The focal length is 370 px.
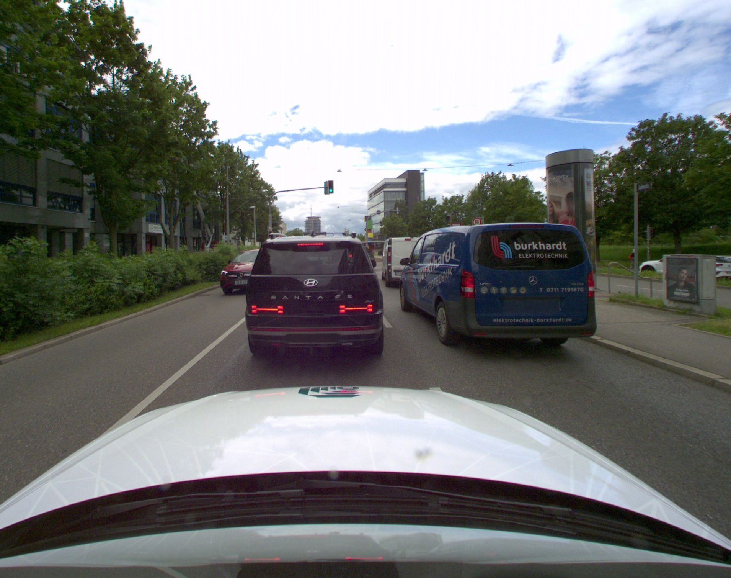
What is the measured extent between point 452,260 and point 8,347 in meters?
7.21

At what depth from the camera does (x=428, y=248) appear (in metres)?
7.09

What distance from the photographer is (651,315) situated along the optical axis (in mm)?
8118

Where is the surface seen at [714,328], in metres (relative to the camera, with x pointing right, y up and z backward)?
(5.71, -0.59, -6.99)

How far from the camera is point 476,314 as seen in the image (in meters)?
5.29

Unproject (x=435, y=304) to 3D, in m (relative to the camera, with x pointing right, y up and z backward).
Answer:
(1.14, -0.24, -6.60)

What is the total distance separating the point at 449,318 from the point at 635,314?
4.84 m

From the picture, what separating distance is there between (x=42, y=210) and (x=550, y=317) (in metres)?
24.0

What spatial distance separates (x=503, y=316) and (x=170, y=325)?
6.46 metres

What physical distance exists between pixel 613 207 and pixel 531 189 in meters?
10.0

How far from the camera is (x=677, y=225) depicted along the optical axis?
35520mm

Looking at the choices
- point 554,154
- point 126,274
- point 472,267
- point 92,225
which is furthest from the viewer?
point 92,225

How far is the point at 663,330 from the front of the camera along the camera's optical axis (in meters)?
6.80

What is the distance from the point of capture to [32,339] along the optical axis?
6103mm

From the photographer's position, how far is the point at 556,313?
5373 millimetres

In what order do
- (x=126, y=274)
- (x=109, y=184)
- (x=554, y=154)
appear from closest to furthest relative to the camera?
1. (x=126, y=274)
2. (x=554, y=154)
3. (x=109, y=184)

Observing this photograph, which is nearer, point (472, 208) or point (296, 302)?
point (296, 302)

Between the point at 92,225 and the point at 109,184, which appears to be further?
the point at 92,225

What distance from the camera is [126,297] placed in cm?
940

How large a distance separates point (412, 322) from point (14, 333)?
293 inches

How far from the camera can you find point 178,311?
9.67 meters

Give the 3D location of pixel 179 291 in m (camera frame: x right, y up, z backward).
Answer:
(-6.91, -0.09, -13.10)

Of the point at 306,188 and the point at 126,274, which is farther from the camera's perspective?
the point at 306,188
